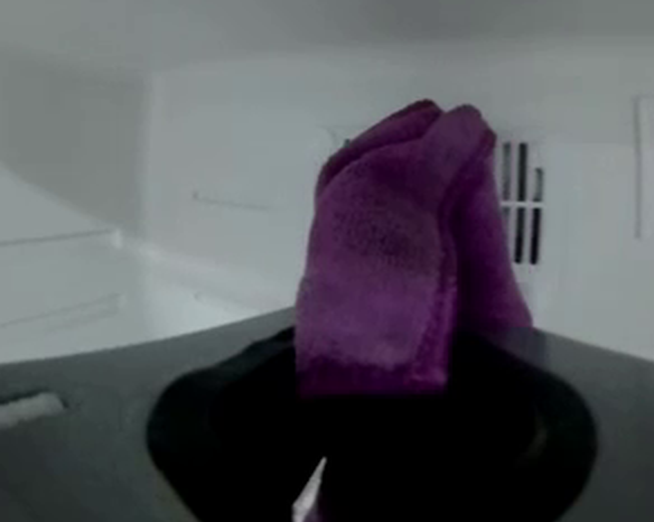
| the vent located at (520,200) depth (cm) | 10.1 |
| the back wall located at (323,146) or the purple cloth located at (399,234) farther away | back wall |
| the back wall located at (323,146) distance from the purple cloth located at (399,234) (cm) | 6.1 |
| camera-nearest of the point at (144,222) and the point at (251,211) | point at (251,211) |
